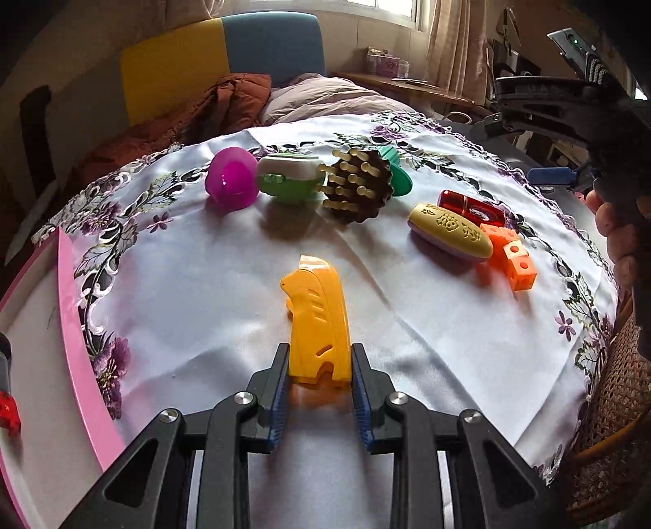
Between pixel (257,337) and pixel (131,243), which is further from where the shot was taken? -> Pixel (131,243) is the farther one.
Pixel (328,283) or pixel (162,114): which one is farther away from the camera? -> Pixel (162,114) is the farther one.
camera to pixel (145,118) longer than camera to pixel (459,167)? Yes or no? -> yes
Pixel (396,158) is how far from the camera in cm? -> Around 23.9 cm.
